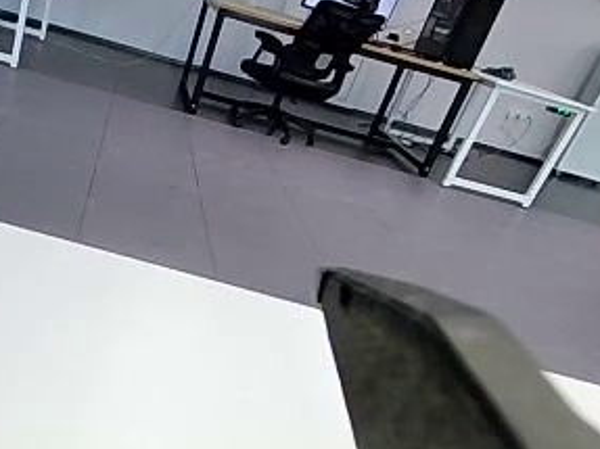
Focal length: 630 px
> How do point 28,429 and point 348,337 compare, which is closer to the camera?
point 348,337
> Estimate depth: point 30,391. (in inches) Digits only.
10.4
> Guess how far point 93,293 is from the lens. (in inches) Digits only.
13.6
> Depth reading at point 189,297? (in inches) Digits only.
15.0
> Could you tell me how far apart point 28,429 and point 93,293 really are? (in inches) Digits only.
4.3
> How much distance lies between point 366,445 and point 30,391, point to point? (in inches) Digits only.
8.7
> camera to point 366,445 distance pls
(in inches) Digits only.
3.6
> More than 20 inches between the camera and point 132,297?
nope
